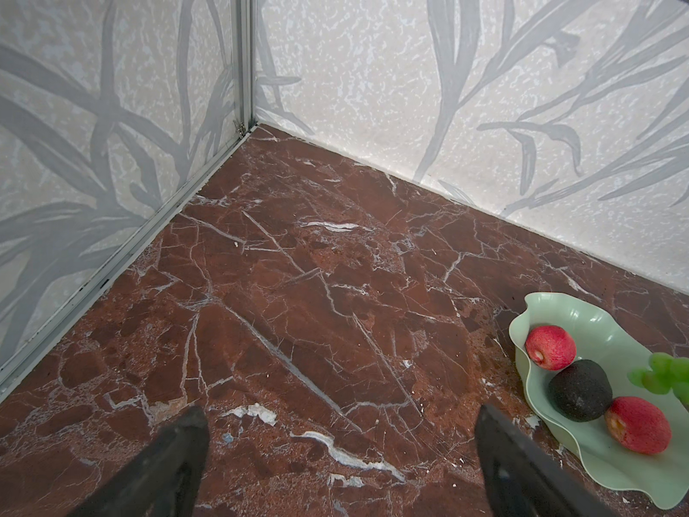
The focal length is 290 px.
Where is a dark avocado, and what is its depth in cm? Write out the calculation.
Position in the image: (579, 386)
Endpoints: (558, 409), (606, 375)
Apparent size = √((606 - 558)² + (409 - 375)²) = 59 px
Actual size ≈ 7.6 cm
Depth = focal length × actual size / apparent size = 290 × 7.6 / 59 = 37.4 cm
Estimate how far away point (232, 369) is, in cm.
32.4
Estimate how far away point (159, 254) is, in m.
0.380
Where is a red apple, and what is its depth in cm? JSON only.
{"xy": [550, 343], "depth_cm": 38.3}
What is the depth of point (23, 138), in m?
0.271
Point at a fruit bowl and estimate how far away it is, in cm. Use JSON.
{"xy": [662, 474], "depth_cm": 32.0}
